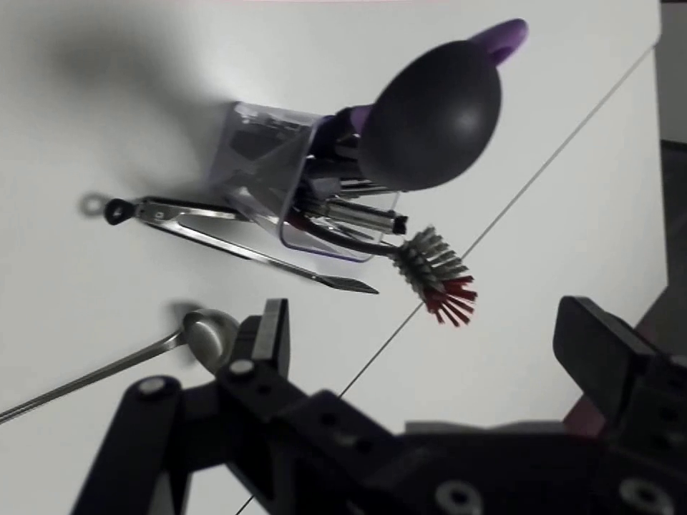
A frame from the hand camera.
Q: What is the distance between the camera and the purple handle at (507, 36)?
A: around 10.4 inches
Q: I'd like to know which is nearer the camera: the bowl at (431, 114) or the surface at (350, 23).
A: the bowl at (431, 114)
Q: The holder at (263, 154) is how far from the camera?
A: around 17.4 inches
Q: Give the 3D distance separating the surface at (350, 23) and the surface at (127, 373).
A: around 17.3 inches
